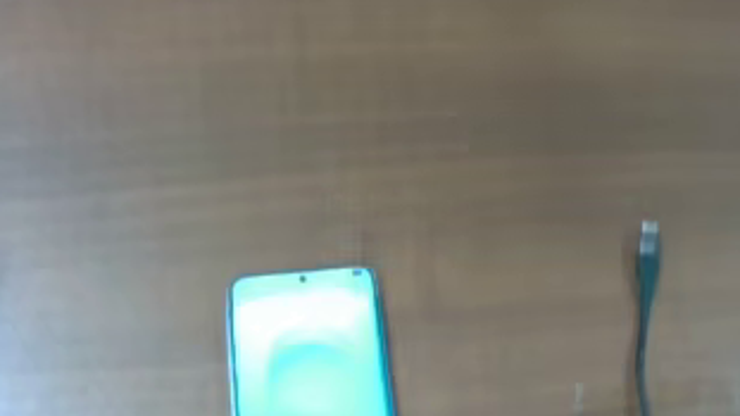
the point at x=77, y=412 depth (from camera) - 0.354 m
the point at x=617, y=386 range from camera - 0.375 m
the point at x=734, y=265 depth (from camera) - 0.406 m
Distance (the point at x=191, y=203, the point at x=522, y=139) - 0.178 m
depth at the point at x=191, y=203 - 0.396 m
